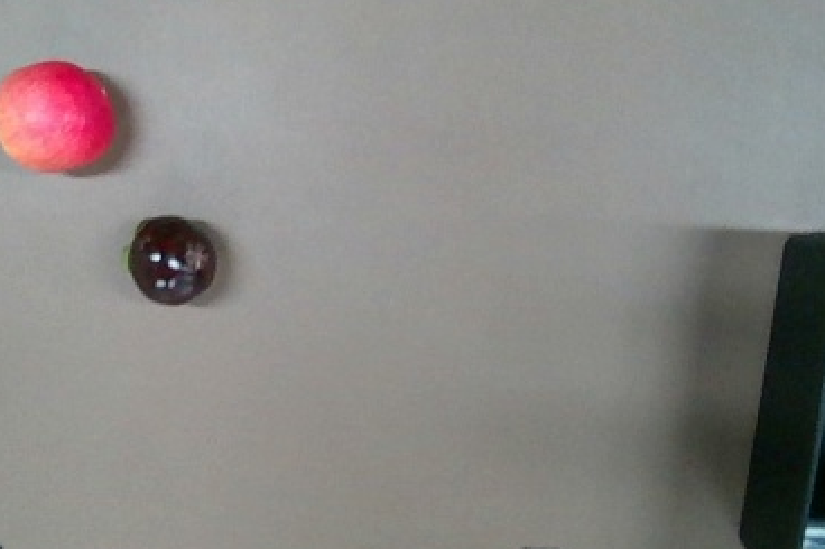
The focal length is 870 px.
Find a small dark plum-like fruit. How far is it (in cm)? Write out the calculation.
Pixel: (171, 256)
Edges: (128, 259), (216, 259)
Span in the image = 216 - 128 = 88 px
Physical span ~ 5.8 cm
Depth = focal length * physical span / span in the image = 870 * 5.8 / 88 = 57.3 cm
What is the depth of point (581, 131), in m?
0.590
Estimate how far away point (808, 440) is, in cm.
50.3
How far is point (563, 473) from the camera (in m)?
0.611
